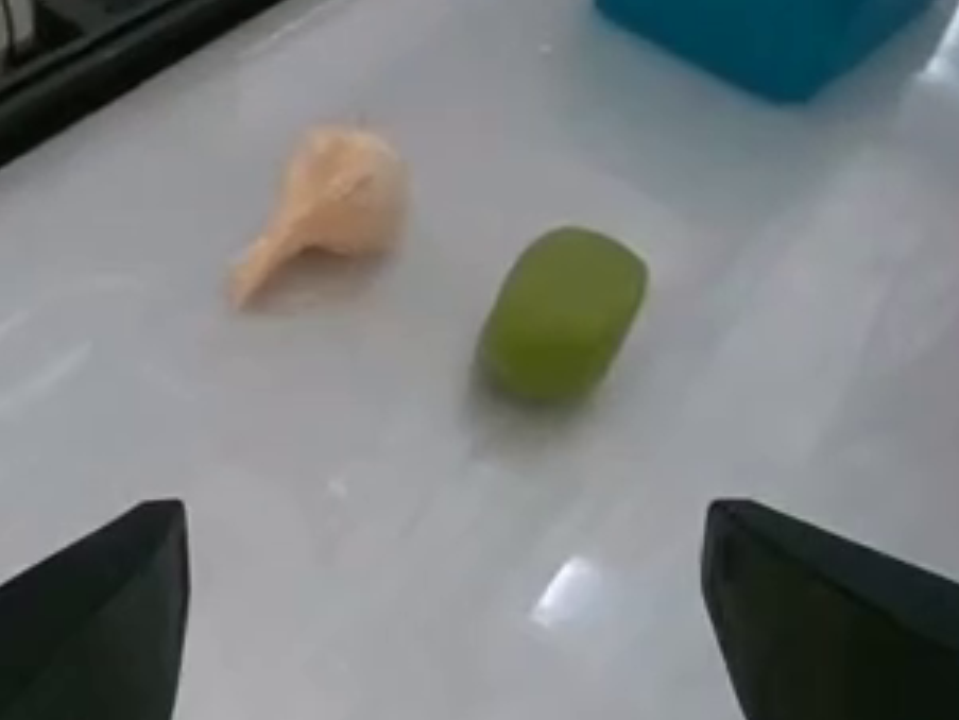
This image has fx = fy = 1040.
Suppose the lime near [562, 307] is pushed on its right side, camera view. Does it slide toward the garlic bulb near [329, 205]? yes
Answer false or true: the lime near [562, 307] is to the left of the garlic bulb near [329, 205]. false
